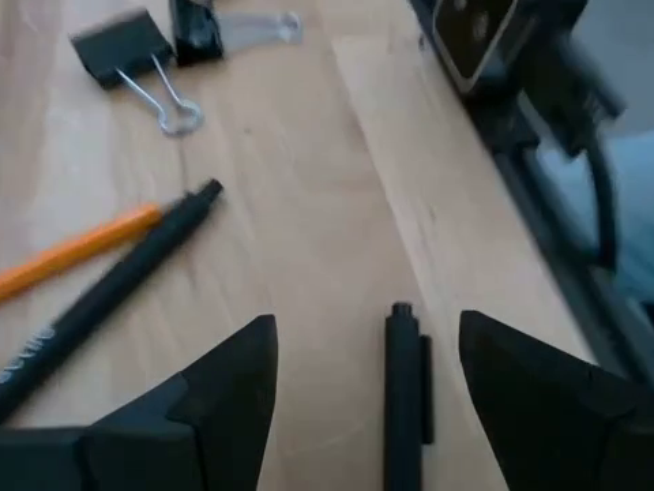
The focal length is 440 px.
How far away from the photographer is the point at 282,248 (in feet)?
0.471

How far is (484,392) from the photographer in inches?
3.64

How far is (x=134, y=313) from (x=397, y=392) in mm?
80

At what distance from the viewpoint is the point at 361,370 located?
12.6 centimetres

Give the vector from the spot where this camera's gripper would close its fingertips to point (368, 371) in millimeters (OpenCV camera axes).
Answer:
(3, 16, 17)

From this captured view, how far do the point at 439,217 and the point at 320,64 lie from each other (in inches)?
3.36

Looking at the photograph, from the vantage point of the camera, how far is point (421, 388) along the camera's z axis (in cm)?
12.2

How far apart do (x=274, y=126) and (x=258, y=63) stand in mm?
36

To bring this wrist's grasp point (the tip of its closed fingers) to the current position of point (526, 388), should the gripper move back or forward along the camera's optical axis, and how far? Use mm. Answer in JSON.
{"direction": "back", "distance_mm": 33}

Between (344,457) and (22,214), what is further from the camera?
(22,214)

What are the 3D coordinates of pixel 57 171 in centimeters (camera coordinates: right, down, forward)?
(-9.5, -2.6, 15.4)

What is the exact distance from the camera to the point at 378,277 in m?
0.140

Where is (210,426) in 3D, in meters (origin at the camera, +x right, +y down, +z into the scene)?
(-0.017, 0.026, 0.062)

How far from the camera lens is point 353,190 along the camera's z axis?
0.156m

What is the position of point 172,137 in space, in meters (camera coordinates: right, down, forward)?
(-0.058, -0.040, 0.164)

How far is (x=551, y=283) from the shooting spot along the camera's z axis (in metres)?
0.142

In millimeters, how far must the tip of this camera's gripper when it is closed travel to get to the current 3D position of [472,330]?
26

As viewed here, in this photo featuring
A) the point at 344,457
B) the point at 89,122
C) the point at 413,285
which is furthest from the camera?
the point at 89,122

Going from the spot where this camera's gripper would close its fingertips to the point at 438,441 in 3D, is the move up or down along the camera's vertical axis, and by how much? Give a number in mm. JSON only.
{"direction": "down", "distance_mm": 33}

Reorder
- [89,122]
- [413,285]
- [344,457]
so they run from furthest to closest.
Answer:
[89,122] → [413,285] → [344,457]

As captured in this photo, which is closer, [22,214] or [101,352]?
[101,352]

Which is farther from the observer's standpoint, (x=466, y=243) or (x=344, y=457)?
(x=466, y=243)

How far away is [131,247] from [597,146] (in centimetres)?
14.9

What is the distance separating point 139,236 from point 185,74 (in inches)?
3.00

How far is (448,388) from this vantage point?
125mm

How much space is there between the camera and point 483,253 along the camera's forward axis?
146 millimetres

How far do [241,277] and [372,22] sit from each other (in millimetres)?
137
